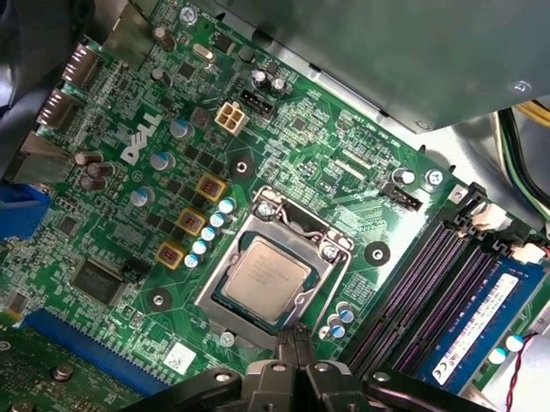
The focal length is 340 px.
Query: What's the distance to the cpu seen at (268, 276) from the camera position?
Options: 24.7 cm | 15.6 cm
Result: 15.6 cm
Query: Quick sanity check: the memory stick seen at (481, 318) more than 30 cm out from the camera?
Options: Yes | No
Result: No
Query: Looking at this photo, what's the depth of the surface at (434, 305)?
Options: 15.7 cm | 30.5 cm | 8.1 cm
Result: 15.7 cm
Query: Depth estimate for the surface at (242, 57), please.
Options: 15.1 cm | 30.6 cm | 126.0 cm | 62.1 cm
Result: 15.1 cm
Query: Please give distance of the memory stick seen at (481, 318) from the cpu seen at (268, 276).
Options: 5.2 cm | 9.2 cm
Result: 9.2 cm
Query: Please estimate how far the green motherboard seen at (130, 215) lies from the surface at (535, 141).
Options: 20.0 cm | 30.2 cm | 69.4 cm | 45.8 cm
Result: 20.0 cm
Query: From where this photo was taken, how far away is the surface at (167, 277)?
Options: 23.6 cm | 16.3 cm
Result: 16.3 cm
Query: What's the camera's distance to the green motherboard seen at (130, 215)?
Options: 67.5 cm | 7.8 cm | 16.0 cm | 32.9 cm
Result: 16.0 cm
